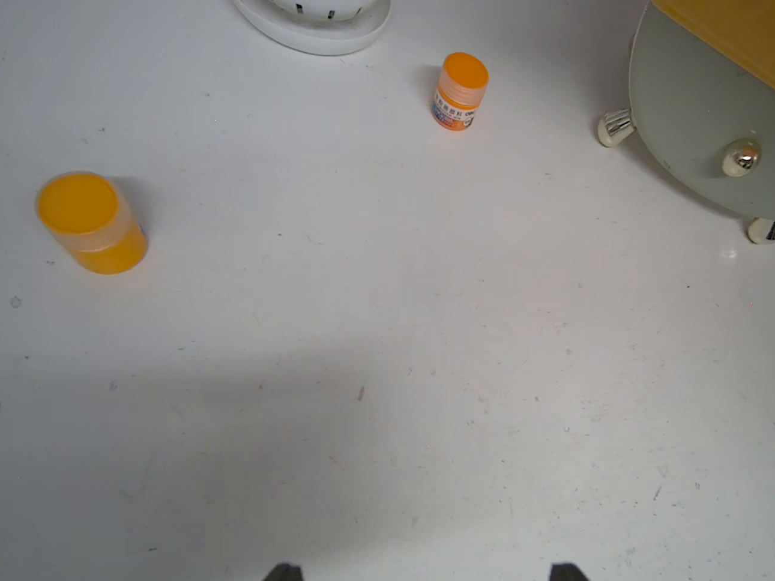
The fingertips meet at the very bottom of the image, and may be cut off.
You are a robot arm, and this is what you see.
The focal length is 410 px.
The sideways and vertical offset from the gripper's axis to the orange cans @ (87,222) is fifteen centimetres to the left and five centimetres up.
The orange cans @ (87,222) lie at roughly eighteen centimetres from the camera.
